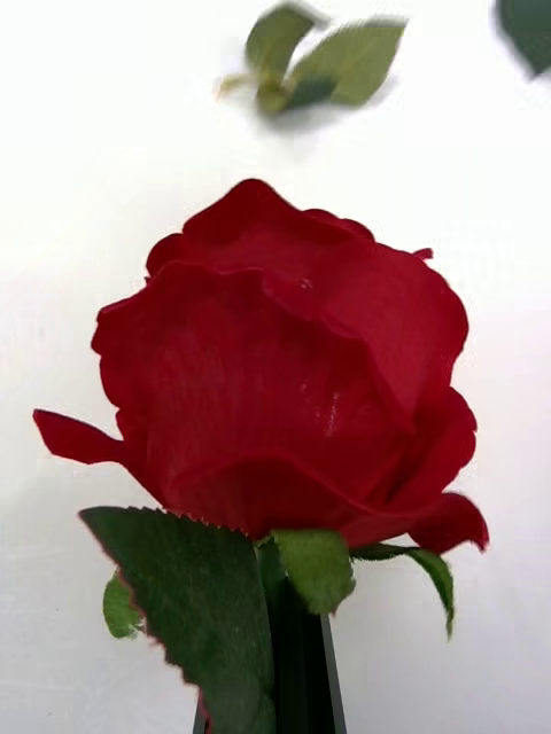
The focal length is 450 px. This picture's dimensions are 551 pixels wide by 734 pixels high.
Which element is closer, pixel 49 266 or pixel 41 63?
pixel 49 266

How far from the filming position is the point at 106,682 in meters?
0.150

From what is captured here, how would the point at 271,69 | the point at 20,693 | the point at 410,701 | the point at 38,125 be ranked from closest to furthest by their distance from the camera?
the point at 20,693 < the point at 410,701 < the point at 38,125 < the point at 271,69

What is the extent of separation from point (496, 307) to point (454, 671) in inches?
6.99

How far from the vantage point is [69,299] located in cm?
18.8

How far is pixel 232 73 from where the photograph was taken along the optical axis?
0.829ft

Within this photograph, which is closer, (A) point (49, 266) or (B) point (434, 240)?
(A) point (49, 266)

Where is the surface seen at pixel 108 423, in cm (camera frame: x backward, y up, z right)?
(-17.7, -2.2, -6.5)

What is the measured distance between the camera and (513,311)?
25.0 centimetres

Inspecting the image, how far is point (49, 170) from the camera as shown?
8.06 inches

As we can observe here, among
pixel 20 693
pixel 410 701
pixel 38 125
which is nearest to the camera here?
pixel 20 693

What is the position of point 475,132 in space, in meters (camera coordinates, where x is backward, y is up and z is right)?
(-0.292, 0.154, 0.133)

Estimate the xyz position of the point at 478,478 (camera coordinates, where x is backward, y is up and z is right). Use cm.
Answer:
(-21.0, -5.3, 9.6)

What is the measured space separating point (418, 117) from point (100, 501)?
0.285 metres

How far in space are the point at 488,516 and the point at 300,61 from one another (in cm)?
27.1

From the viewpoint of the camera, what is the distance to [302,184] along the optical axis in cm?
24.0

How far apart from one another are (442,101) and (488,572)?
0.283 meters

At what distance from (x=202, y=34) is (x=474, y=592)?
0.322 m

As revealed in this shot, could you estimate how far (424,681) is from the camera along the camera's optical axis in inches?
6.90

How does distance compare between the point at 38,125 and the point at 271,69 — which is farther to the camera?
the point at 271,69

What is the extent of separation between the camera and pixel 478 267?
0.254m

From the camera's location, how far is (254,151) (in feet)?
0.783

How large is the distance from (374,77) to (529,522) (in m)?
0.257
